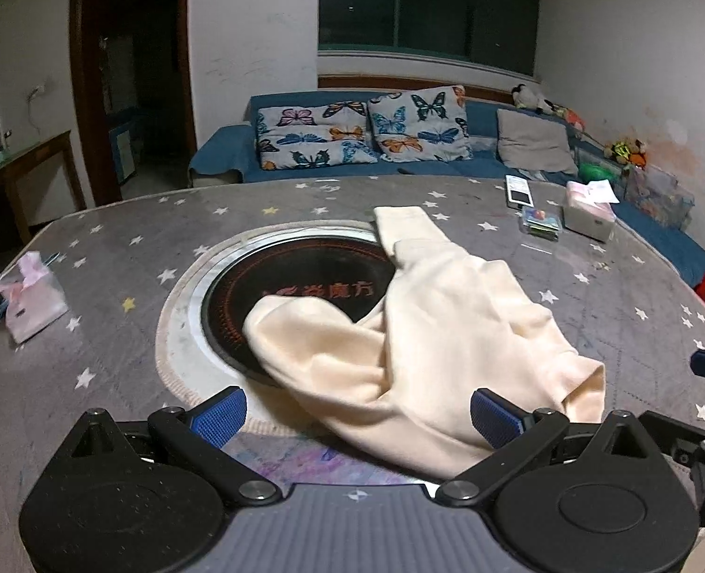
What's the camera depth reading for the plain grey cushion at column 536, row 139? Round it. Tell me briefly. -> It's roughly 201 cm from the lens.
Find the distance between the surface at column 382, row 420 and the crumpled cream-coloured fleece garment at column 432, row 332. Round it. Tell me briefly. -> Approximately 9 cm.
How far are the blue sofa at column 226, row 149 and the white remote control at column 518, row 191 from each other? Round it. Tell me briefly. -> 124 cm
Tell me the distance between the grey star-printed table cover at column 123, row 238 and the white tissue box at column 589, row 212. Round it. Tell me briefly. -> Close to 75 cm.
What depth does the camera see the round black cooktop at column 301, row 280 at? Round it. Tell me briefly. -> That's 37 cm.
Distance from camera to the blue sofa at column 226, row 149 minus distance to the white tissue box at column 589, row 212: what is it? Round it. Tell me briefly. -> 90 cm more distance.
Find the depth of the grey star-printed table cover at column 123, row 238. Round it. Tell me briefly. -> Close to 46 cm.
